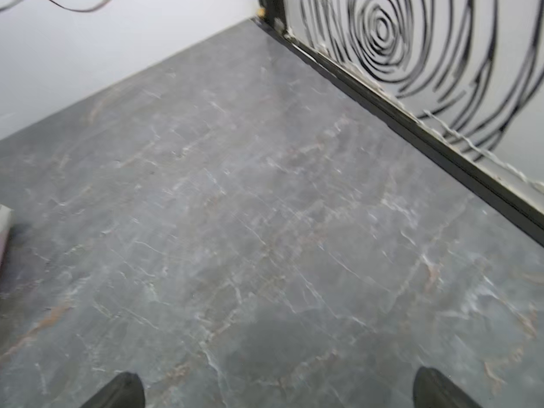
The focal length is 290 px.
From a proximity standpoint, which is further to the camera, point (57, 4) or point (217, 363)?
point (57, 4)

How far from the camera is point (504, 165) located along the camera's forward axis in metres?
0.226

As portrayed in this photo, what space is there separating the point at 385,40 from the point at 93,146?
0.314 metres

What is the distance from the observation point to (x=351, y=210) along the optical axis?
0.201 metres

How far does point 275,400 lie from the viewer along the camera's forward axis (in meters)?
0.145

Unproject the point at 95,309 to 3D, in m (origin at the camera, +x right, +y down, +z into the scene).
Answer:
(-0.120, 0.068, 0.199)

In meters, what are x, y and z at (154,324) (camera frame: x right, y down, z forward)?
(-0.074, 0.072, 0.183)

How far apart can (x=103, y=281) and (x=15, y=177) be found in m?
0.193

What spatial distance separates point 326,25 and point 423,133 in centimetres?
18.3

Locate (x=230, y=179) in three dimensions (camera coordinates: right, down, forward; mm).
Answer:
(-34, -18, 243)

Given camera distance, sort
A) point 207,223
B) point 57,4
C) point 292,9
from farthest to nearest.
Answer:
point 292,9
point 57,4
point 207,223

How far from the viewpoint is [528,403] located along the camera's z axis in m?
0.123

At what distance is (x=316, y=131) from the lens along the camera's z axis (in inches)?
10.01

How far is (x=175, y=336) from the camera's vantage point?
176 mm

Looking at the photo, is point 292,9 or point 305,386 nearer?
point 305,386

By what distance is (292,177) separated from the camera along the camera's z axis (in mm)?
231

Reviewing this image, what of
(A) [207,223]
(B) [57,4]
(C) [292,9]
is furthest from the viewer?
(C) [292,9]

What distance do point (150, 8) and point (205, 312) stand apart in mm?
382

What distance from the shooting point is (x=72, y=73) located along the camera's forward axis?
0.394m

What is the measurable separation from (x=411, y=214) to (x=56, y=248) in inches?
10.78

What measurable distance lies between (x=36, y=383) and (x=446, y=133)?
0.358m

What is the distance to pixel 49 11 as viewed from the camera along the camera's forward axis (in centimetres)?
35.3

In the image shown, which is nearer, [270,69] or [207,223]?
[207,223]
